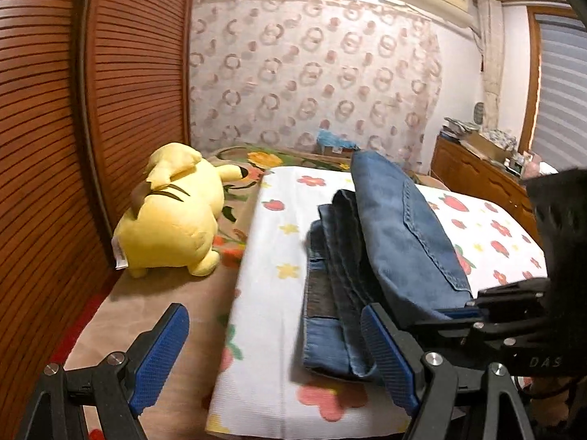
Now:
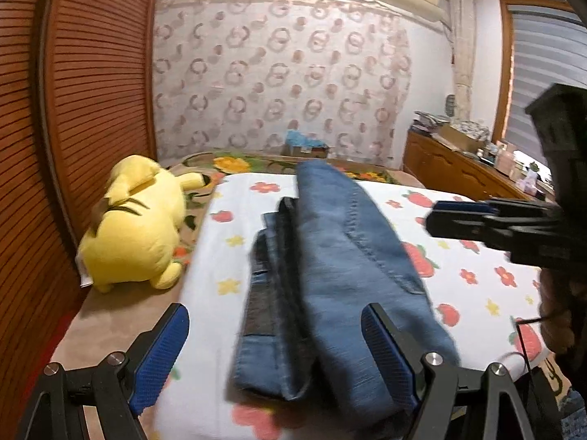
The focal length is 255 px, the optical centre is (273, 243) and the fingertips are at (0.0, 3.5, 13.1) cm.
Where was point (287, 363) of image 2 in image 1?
[353, 344]
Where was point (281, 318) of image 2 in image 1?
[343, 303]
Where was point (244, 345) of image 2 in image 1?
[309, 326]
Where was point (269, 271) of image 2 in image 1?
[326, 259]
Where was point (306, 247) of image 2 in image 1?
[370, 233]
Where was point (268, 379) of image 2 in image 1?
[336, 359]
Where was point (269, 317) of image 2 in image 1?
[331, 302]
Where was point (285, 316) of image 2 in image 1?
[347, 301]
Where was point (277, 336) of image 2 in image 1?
[341, 320]
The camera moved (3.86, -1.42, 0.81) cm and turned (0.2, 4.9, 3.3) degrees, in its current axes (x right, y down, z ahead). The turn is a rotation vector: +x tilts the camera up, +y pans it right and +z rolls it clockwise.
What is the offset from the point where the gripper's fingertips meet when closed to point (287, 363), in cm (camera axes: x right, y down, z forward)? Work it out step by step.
Same point in image 1: (353, 344)
Lens distortion: too large to triangulate
Depth by eye ≈ 16.7 cm
Right of the camera ≈ 1.0 cm
Down from the camera ≈ 8.5 cm
From the fingertips = (right, down, depth) − fingertips = (1.0, 8.5, 16.7) − (0.0, 3.5, 13.1) = (1.0, 5.0, 3.6) cm
If I closed now, would that point be between the fingertips? no
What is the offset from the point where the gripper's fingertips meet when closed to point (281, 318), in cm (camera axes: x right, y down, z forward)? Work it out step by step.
Same point in image 1: (343, 303)
Lens distortion: too large to triangulate
Depth by eye ≈ 20.7 cm
Right of the camera ≈ 0.6 cm
Down from the camera ≈ 6.3 cm
From the fingertips = (right, down, depth) − fingertips = (0.6, 6.3, 20.7) − (0.0, 3.5, 13.1) = (0.6, 2.8, 7.6) cm
If I closed now, would that point be between the fingertips? no
